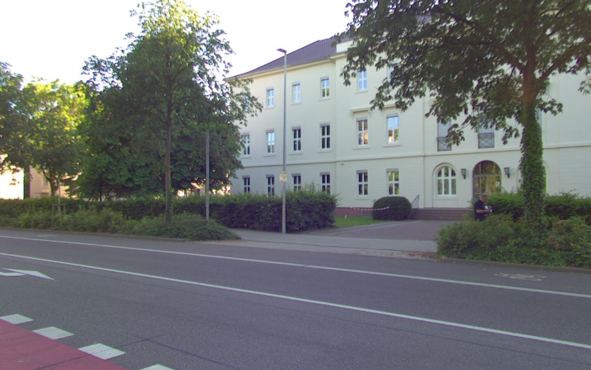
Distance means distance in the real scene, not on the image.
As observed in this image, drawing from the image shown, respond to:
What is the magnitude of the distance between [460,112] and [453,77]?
1945 millimetres

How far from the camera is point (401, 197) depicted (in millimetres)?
35829

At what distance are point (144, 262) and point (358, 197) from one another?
28.3 m

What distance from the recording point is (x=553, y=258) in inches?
437

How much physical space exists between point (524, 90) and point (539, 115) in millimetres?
704

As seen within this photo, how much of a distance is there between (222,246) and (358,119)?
23.8 m

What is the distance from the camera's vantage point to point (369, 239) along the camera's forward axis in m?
20.3

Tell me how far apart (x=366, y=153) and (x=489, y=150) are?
29.6 feet

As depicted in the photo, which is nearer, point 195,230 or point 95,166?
point 195,230

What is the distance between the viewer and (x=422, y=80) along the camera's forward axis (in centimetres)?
1272

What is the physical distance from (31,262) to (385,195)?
28.8m

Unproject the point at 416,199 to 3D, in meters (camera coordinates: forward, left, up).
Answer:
(35.12, -8.78, -1.01)

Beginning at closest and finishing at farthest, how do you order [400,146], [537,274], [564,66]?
[537,274] < [564,66] < [400,146]

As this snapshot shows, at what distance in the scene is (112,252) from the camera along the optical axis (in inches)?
538

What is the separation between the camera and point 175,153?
110 feet

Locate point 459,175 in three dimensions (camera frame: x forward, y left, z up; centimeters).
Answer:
(3345, -1124, 64)

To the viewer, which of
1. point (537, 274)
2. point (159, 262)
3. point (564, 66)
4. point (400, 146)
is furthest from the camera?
point (400, 146)

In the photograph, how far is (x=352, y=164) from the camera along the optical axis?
3845cm

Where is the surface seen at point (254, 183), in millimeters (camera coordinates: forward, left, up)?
(45132, 3910, 130)

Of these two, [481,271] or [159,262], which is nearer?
[481,271]

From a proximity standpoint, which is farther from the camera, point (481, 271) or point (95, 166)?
point (95, 166)

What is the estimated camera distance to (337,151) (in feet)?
129

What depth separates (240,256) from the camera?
13.2 meters
